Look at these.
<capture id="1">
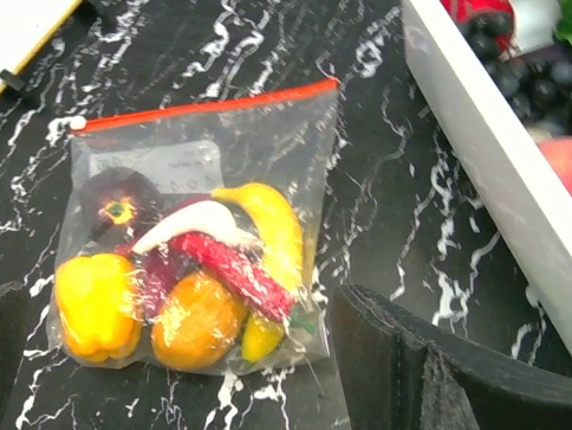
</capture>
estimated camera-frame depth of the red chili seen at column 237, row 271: 37 centimetres
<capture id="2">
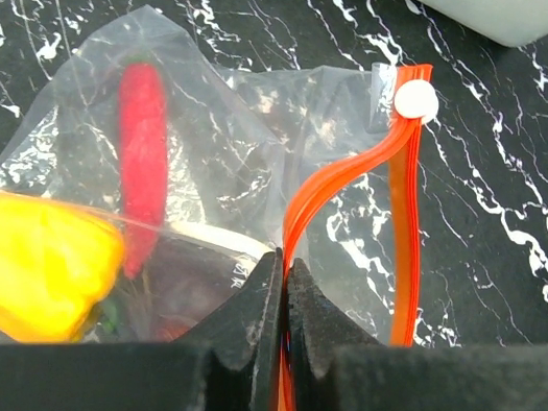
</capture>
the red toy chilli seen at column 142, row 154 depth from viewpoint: 31 centimetres
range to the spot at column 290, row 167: 34 centimetres
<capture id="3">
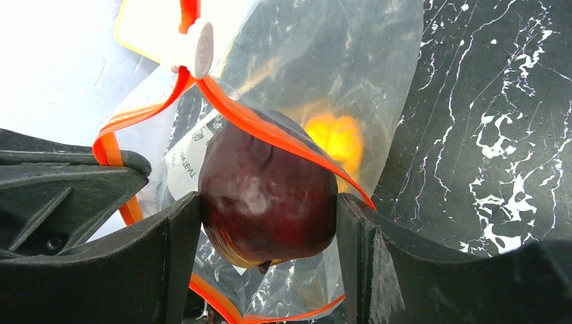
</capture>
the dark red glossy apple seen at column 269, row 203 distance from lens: 12 centimetres
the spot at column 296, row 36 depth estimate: 43 centimetres
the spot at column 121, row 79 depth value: 57 centimetres
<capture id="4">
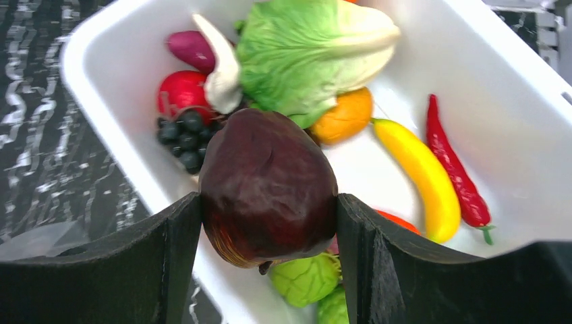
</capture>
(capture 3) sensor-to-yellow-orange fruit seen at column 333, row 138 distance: 31 centimetres
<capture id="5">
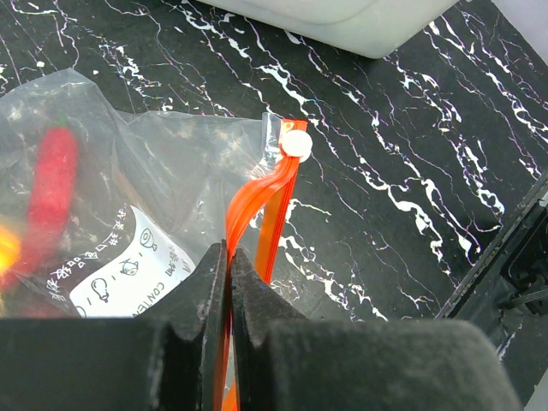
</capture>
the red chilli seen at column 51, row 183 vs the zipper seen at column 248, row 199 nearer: the zipper
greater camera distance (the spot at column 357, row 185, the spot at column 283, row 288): the spot at column 357, row 185
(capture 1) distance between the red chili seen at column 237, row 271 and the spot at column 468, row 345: 28 centimetres
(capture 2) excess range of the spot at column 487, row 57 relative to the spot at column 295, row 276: 30 centimetres
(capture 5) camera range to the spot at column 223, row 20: 41 centimetres
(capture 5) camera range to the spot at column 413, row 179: 45 centimetres
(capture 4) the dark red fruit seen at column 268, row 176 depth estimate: 13 centimetres
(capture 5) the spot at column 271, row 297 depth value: 9 centimetres
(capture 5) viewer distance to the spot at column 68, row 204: 30 centimetres
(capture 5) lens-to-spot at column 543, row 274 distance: 47 centimetres
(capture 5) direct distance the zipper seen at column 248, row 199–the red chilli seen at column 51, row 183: 23 centimetres
